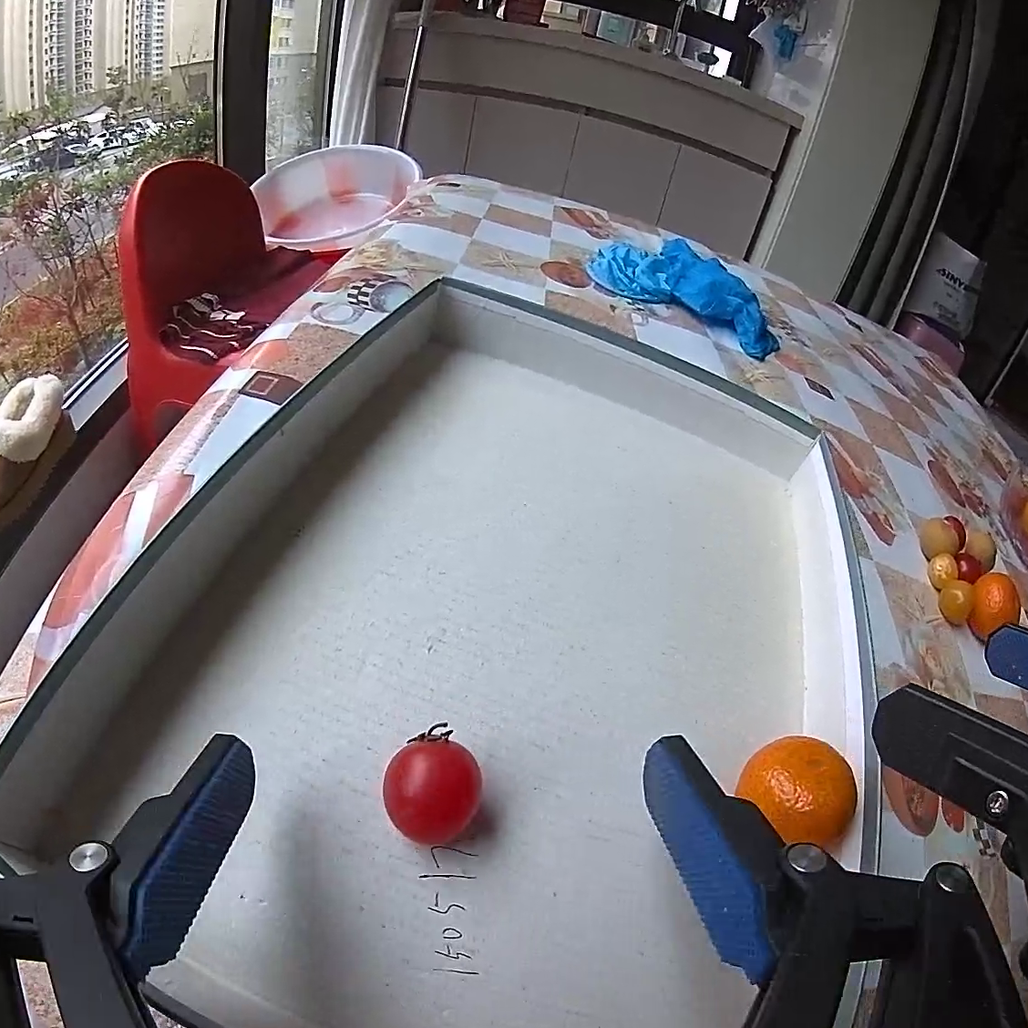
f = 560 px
How far into the scene is the red tomato, counting from the camera? Use centimetres. Round it. Answer: 12 cm.
5.4 cm of clearance, enough for the red tomato? Return a boolean. Answer: True
Distance from camera: which is greater, the orange mandarin or the white tray? Answer: The white tray.
